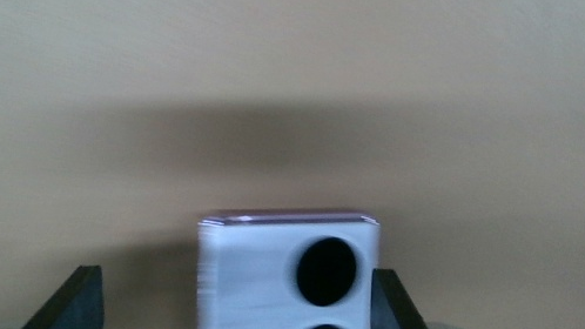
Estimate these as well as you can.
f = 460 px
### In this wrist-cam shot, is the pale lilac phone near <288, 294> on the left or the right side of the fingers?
right

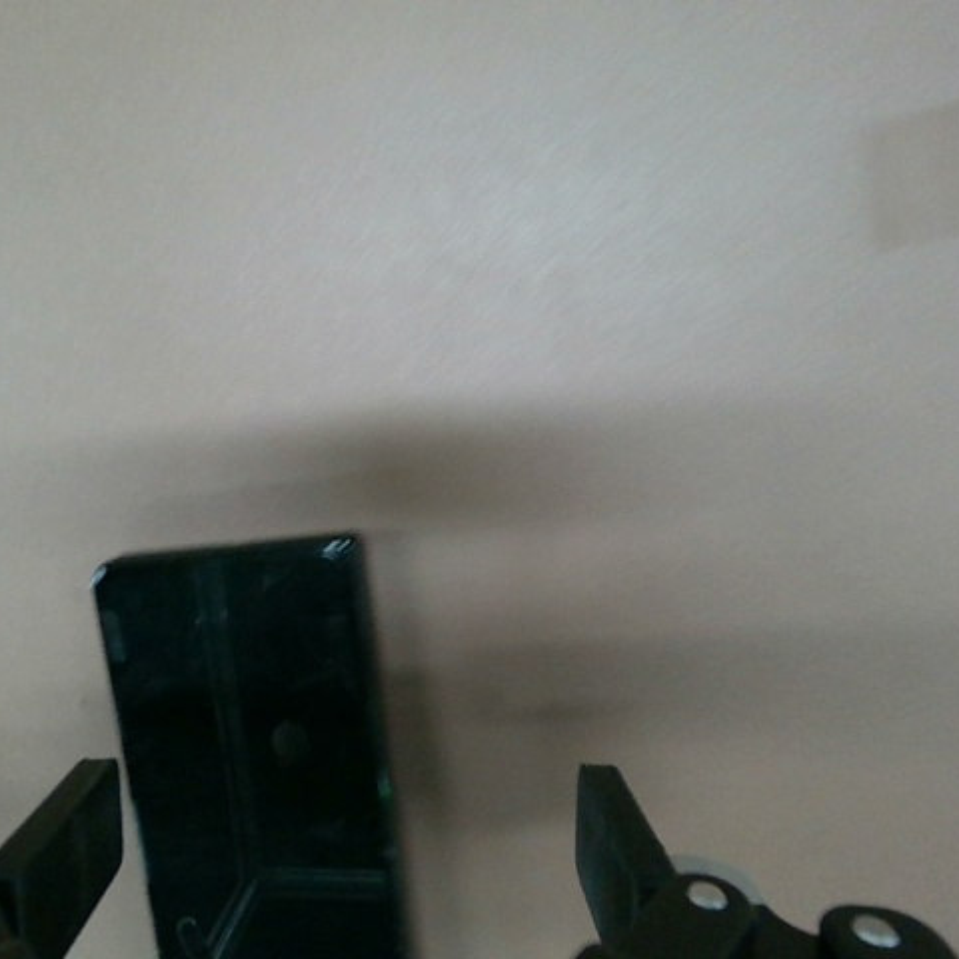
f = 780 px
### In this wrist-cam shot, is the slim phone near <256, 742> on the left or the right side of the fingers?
left

